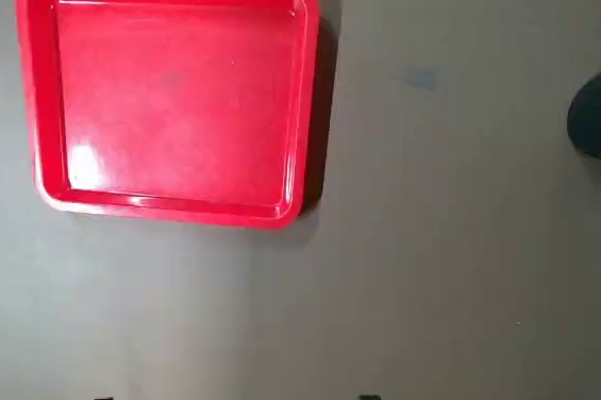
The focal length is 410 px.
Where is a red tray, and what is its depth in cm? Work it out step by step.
Position in the image: (170, 104)
Edges: (29, 113), (310, 113)
Apparent span = 310 - 29 = 281 px
Physical span ≈ 32.8 cm
Distance = focal length * physical span / apparent span = 410 * 32.8 / 281 = 47.9 cm
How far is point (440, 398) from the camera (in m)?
0.556
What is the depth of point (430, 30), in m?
0.433
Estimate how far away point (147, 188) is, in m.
0.519
